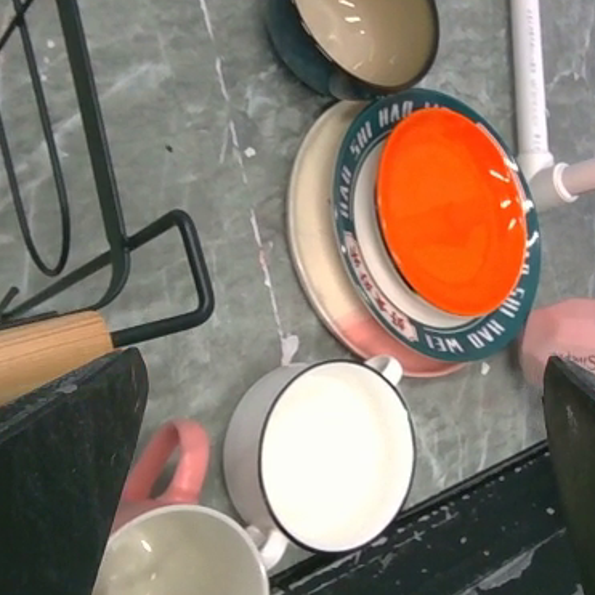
The white mug @ (318, 453) and the orange-red plate: which one is nearer to the camera? Answer: white mug
Confirm or deny: the white mug @ (318, 453) is wider than 70 mm. Reply YES or NO. Answer: YES.
Distance of the white mug @ (318, 453) relative to the orange-red plate @ (449, 196)? [mm] Answer: 214
